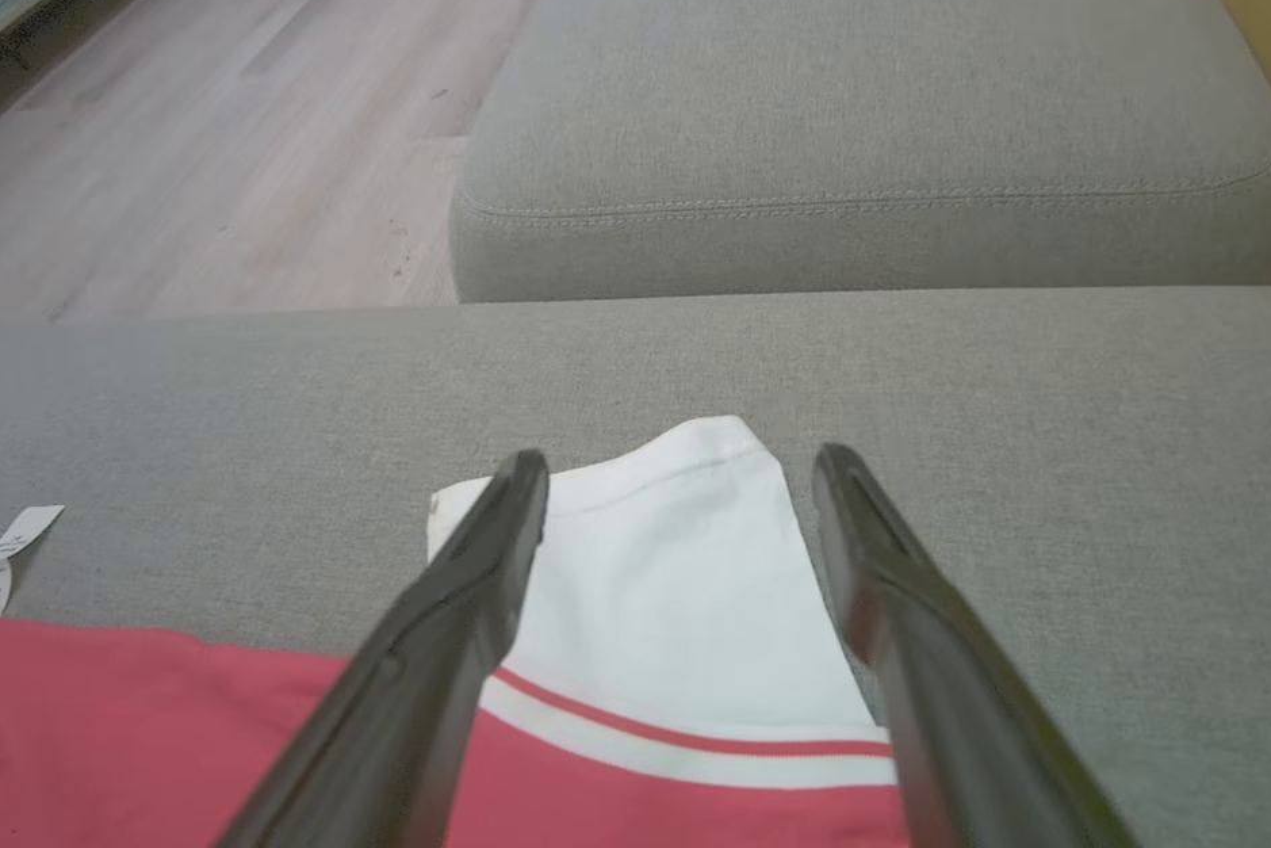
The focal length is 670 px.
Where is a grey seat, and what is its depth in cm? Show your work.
Position in the image: (883, 80)
Edge pixels: (492, 88), (1258, 70)
Size in the image = √((1258 − 492)² + (88 − 70)²) = 766 px
True size ≈ 51.4 cm
Distance from the camera = focal length × true size ÷ size in the image = 670 × 51.4 ÷ 766 = 45.0 cm
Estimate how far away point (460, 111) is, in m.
1.183
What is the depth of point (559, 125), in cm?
45.6
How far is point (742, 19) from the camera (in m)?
0.468
